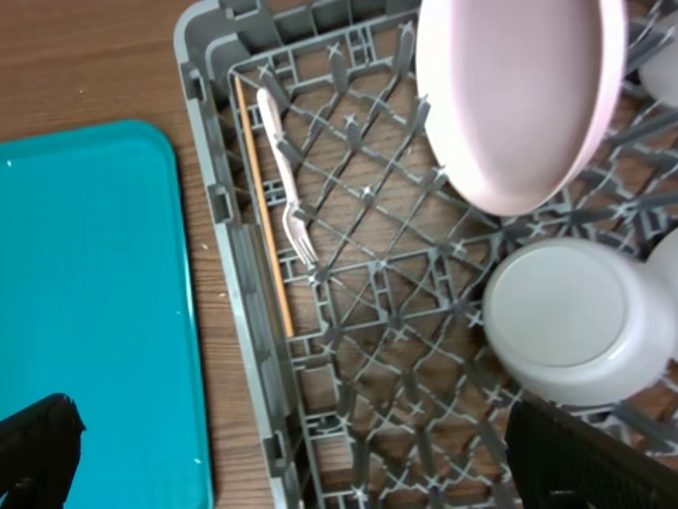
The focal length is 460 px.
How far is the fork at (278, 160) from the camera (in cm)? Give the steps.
True size: about 16.1 cm
Edges: (260, 88), (306, 264)
Size in pixels = sqrt((306 - 260)^2 + (264 - 88)^2) = 182 px
Depth = focal length * true size / size in pixels = 460 * 16.1 / 182 = 40.7 cm
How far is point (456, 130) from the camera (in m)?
0.350
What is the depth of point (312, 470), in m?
0.410
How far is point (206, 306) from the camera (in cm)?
44.3
